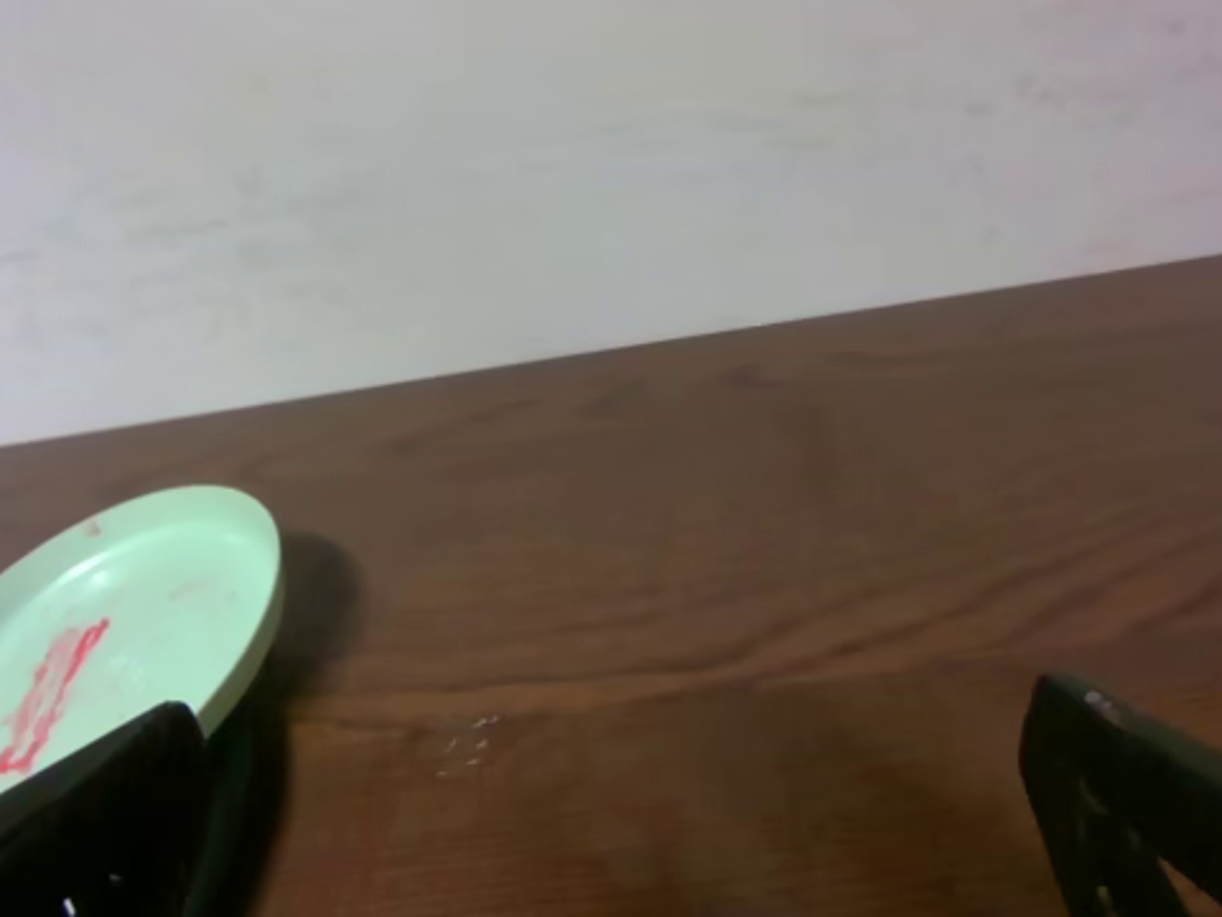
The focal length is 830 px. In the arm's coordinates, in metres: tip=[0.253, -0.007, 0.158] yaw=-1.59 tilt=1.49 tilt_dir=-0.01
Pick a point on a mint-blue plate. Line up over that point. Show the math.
Mint-blue plate: at (67, 663)
Where the gripper would land: below the picture
Error right in the picture: about -0.260 m
Error up in the picture: about 0.206 m
Picture right, in the arm's axes = (cos(yaw), sin(yaw)) = (cos(-1.59), sin(-1.59)) = (-0.019, -1.000)
Picture up, in the arm's axes = (-sin(yaw), cos(yaw)) = (1.000, -0.019)
Move = error right * picture right + error up * picture up = -0.260 * (-0.019, -1.000) + 0.206 * (1.000, -0.019) = (0.211, 0.256) m
Target = tip + move = (0.253, -0.007) + (0.211, 0.256) = (0.464, 0.249) m
Distance to move = sqrt(0.211^2 + 0.256^2) = 0.332 m
Lined up to begin with (within 0.02 m)? 0.332 >= 0.02, so no
